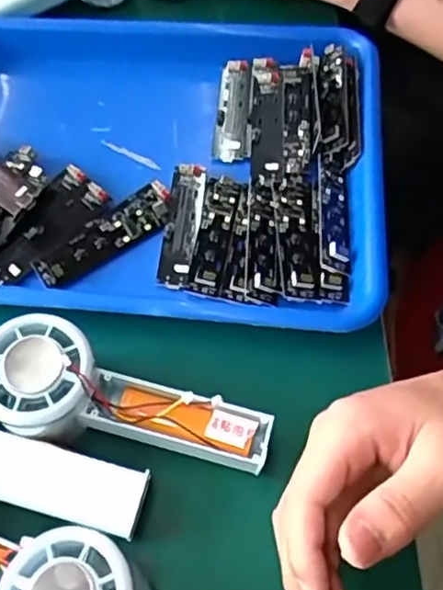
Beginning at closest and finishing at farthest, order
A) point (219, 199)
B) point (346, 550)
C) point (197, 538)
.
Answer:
point (346, 550)
point (197, 538)
point (219, 199)

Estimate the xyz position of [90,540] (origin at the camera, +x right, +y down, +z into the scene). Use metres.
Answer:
(-0.057, 0.106, 0.282)

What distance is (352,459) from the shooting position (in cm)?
28.2

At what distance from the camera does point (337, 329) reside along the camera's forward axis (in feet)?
1.176

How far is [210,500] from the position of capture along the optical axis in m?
0.340

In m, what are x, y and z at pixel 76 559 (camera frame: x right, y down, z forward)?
(-0.061, 0.112, 0.278)

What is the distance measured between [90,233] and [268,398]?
15.2 centimetres

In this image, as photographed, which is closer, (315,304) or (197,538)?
(197,538)

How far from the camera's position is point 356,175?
16.51 inches

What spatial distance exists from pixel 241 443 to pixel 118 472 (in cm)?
6.4

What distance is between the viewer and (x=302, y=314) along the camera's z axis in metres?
0.366

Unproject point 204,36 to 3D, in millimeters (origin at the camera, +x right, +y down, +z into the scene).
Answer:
(-13, -199, 476)

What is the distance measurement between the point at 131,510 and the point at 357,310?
0.160m

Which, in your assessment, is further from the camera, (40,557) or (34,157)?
(34,157)

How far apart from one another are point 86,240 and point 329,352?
0.547 feet

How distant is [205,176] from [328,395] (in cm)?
16.4

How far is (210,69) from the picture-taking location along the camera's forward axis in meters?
0.490

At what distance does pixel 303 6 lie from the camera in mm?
494

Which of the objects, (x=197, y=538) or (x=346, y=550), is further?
(x=197, y=538)

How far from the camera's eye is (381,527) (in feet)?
0.860

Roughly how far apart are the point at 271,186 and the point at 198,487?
19.8cm

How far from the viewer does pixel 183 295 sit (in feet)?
1.264

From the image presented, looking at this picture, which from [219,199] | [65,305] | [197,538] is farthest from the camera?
[219,199]
